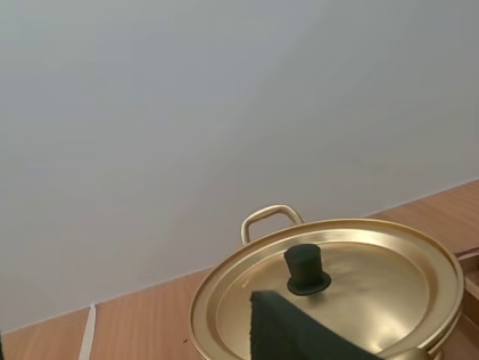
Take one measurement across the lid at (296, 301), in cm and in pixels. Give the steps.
Physical span ≈ 16.3 cm
Edges: (199, 287), (456, 325)
Apparent span = √((456 − 199)² + (325 − 287)²) = 260 px
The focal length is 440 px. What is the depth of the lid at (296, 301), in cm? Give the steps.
Depth = focal length × physical span ÷ apparent span = 440 × 16.3 ÷ 260 = 27.6 cm
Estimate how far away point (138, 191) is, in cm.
47.0
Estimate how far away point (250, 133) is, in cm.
45.2
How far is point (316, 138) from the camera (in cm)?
45.7
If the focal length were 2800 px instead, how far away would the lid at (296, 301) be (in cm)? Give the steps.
Depth = focal length × physical span ÷ apparent span = 2800 × 16.3 ÷ 260 = 175.5 cm
